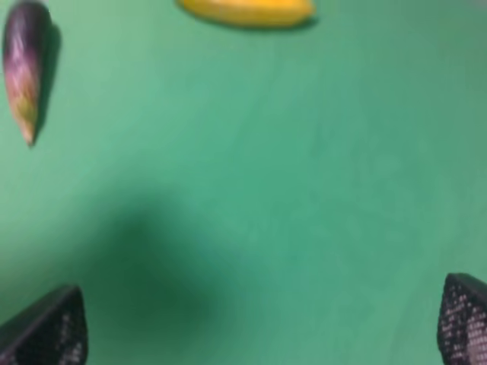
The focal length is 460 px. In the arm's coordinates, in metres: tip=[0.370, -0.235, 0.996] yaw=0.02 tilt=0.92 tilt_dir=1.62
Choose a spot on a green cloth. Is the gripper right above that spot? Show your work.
Green cloth: at (253, 197)
Where the gripper would land: below the image
Gap right in the image ~ -0.005 m
Gap up in the image ~ 0.171 m
Image right, in the arm's axes = (cos(yaw), sin(yaw)) = (cos(0.02), sin(0.02)) = (1.000, 0.020)
Image up, in the arm's axes = (-sin(yaw), cos(yaw)) = (-0.020, 1.000)
Move = gap right * image right + gap up * image up = -0.005 * (1.000, 0.020) + 0.171 * (-0.020, 1.000) = (-0.008, 0.171) m
Target = tip + move = (0.370, -0.235) + (-0.008, 0.171) = (0.362, -0.064) m
Length of the move = sqrt((-0.008)**2 + 0.171**2) = 0.171 m
Lined up (within 0.02 m)? 0.171 >= 0.02, so no
